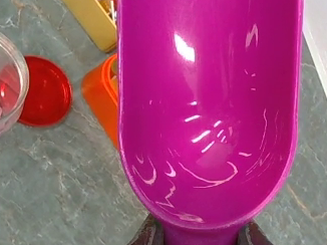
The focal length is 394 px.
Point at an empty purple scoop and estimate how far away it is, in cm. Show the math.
Position in the image: (210, 73)
Endpoints: (123, 163), (291, 163)
Apparent span = 291 - 123 = 168 px
Real span ≈ 5.6 cm
Distance = focal length × real span / apparent span = 394 × 5.6 / 168 = 13.1 cm
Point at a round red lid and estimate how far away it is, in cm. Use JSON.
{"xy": [44, 90], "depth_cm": 36.7}
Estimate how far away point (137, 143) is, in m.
0.133
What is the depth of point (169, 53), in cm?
13.2
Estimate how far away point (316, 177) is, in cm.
62.3
